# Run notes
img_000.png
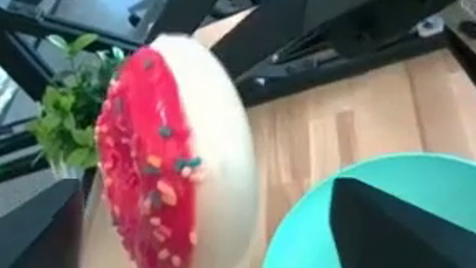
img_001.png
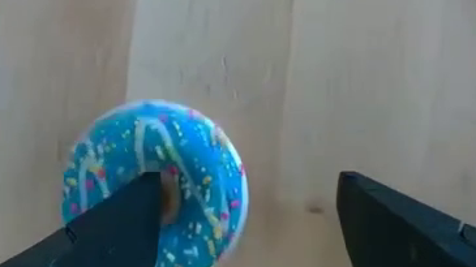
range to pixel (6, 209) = 121 millimetres
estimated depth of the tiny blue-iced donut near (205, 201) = 109 millimetres
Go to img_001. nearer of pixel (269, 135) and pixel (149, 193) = Pixel (149, 193)
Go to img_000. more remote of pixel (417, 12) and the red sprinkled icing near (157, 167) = Pixel (417, 12)
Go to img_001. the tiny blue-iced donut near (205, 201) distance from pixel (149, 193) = 20 millimetres
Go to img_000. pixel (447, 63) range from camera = 518 millimetres
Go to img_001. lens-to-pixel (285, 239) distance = 121 millimetres
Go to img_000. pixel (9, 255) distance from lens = 69 millimetres
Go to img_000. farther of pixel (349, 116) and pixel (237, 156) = Pixel (349, 116)
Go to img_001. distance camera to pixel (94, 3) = 121 millimetres
